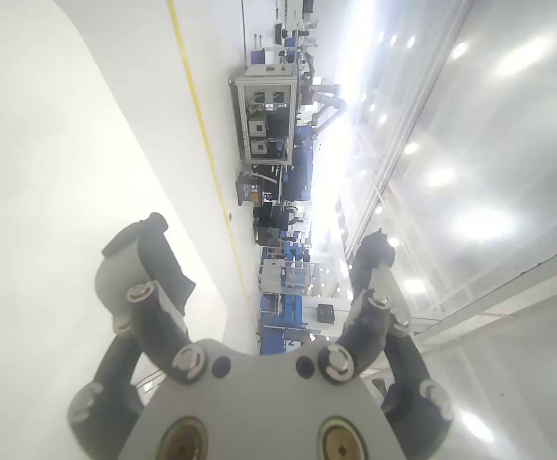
What distance separates the spot at pixel (292, 11) from the camera?
13.5 feet
Of the spot at pixel (226, 67) and the spot at pixel (194, 101), which has the smaller depth?
the spot at pixel (194, 101)
Give me the direct distance from the spot at pixel (226, 67) to the spot at pixel (61, 187).
10.0 feet
I need the actual distance from the spot at pixel (194, 101) to the spot at pixel (417, 289), not the on-screen one.
15.2 feet
Would you say the spot at pixel (61, 187) or the spot at pixel (232, 151) is farther from the camera?
the spot at pixel (232, 151)
Could you work out the distance between the spot at pixel (232, 151) and the spot at pixel (172, 55)?
5.2 feet
